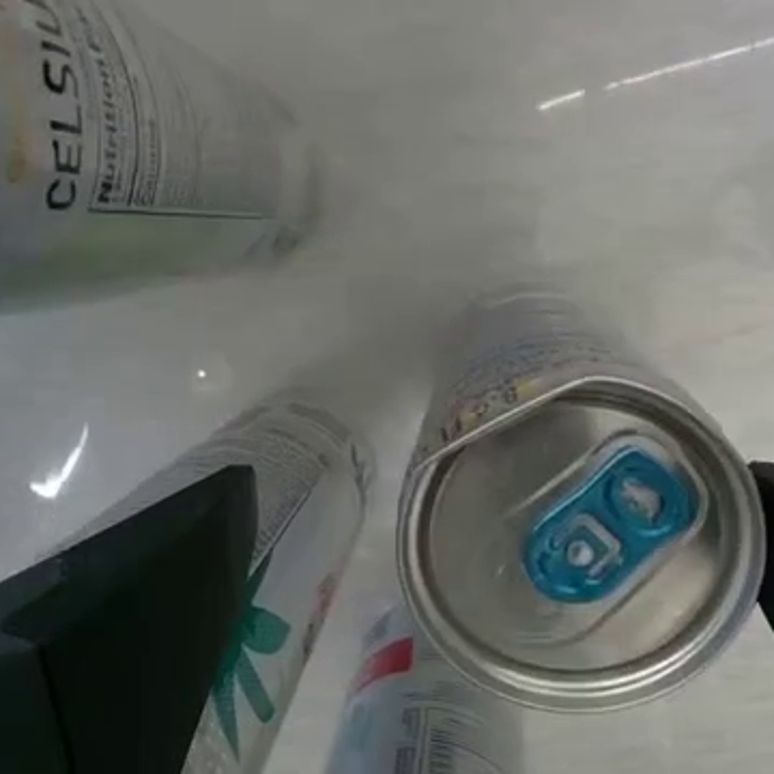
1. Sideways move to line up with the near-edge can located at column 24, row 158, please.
0.058 m left, roughly.
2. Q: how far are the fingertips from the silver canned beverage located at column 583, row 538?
It's 0.014 m.
